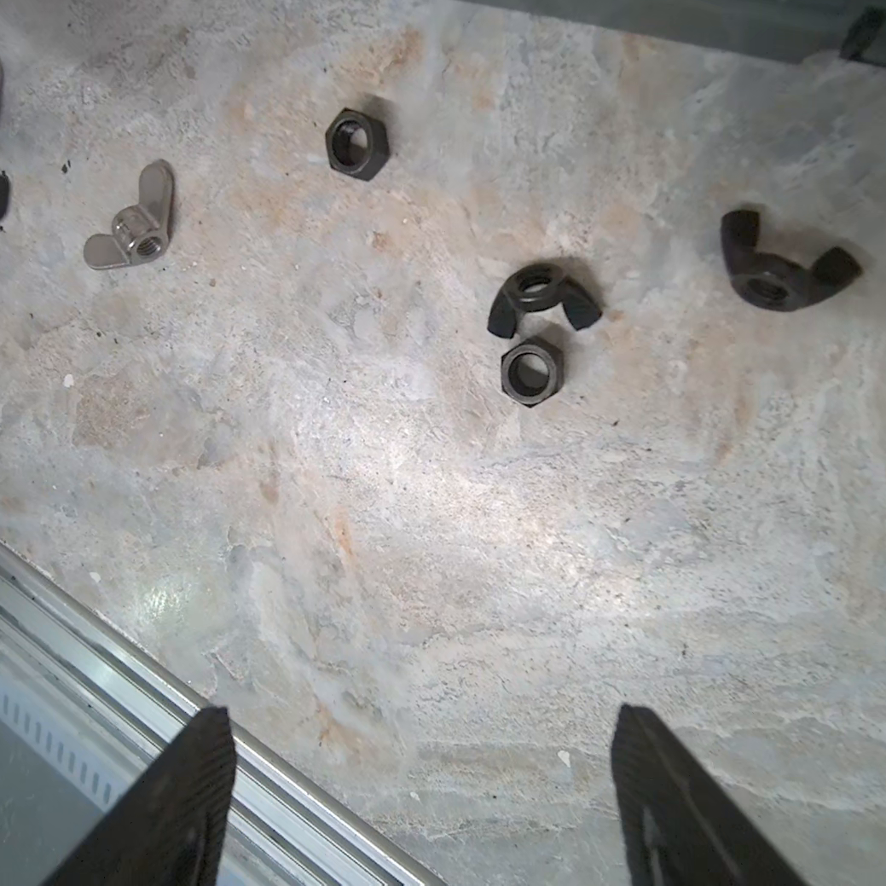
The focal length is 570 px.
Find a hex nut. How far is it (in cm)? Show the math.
Pixel: (360, 155)
Edges: (326, 134), (389, 155)
Span in the image = √((389 − 326)² + (155 − 134)²) = 66 px
Real span ≈ 2.5 cm
Distance from the camera = focal length × real span / span in the image = 570 × 2.5 / 66 = 21.6 cm
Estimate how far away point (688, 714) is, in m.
0.216
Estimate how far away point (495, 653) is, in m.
0.244
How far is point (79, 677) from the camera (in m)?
0.365
